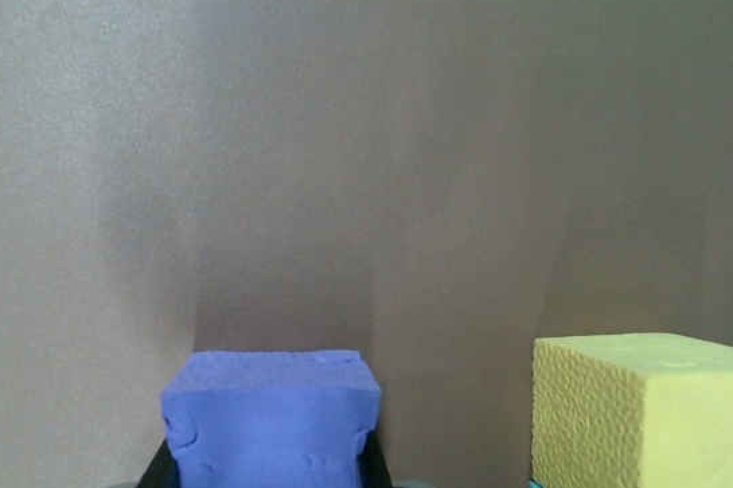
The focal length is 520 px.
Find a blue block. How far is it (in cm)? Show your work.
Location: (266, 428)
Edges: (179, 467), (357, 467)
Size in the image = 357 - 179 = 178 px
Physical size ≈ 4.6 cm
Depth = focal length * physical size / size in the image = 520 * 4.6 / 178 = 13.4 cm
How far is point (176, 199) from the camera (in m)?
0.188
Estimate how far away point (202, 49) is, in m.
0.185
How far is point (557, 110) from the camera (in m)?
0.206
